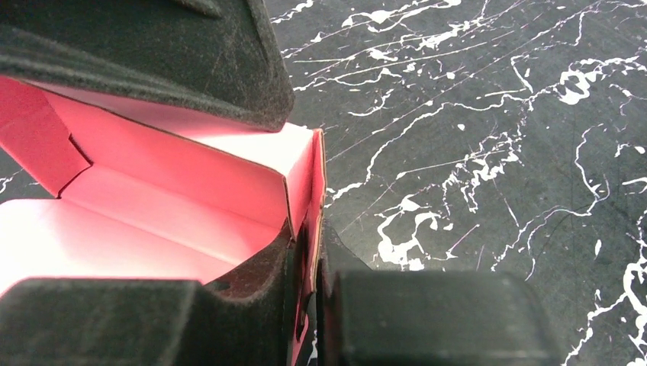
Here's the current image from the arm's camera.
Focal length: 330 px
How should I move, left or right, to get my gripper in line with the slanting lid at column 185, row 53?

left

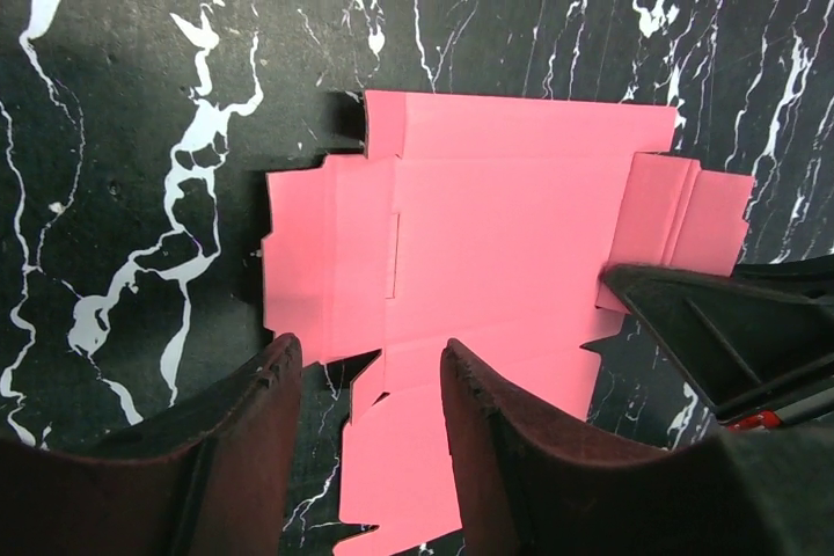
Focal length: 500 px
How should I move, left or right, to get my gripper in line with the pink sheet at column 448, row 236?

right

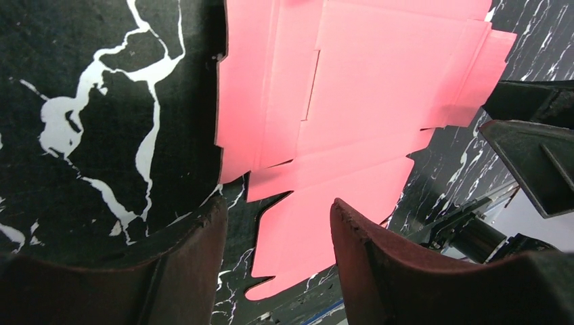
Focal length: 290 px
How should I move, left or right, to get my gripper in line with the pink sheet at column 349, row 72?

right

